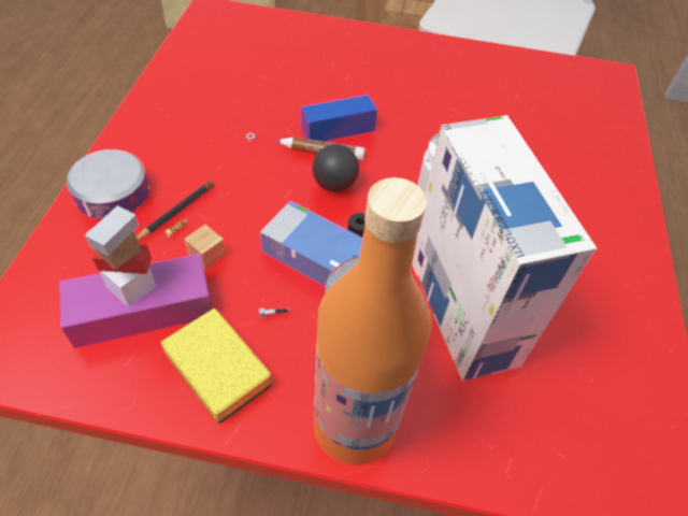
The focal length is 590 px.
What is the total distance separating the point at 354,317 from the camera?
354 millimetres

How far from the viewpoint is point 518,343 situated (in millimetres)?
534

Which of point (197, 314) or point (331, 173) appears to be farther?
point (331, 173)

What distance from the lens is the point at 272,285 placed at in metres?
0.626

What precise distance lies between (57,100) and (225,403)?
1933 millimetres

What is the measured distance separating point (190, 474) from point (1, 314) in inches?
33.65

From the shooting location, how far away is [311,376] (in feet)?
1.851

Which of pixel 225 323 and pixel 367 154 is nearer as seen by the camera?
pixel 225 323

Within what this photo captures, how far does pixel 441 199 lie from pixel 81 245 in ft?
1.295

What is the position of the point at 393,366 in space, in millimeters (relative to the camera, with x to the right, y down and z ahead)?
(31, 68, 368)

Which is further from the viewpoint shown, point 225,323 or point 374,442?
point 225,323

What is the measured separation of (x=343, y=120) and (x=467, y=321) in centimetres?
34.0

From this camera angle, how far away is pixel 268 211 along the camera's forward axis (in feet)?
2.262

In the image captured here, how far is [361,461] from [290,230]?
24.9 cm

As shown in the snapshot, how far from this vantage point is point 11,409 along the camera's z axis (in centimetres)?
52.9

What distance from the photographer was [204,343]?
1.806ft

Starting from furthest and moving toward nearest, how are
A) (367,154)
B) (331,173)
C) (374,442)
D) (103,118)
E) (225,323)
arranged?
1. (103,118)
2. (367,154)
3. (331,173)
4. (225,323)
5. (374,442)

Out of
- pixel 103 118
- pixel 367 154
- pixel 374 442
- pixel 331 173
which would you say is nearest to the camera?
pixel 374 442

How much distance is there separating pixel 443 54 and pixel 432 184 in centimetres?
43.7

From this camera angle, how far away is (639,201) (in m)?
0.734

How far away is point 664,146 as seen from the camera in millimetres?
2111

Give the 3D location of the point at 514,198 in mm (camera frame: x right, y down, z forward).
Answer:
(133, -47, 457)

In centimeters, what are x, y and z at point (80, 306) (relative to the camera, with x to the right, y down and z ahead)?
(-24.8, 4.6, 55.0)
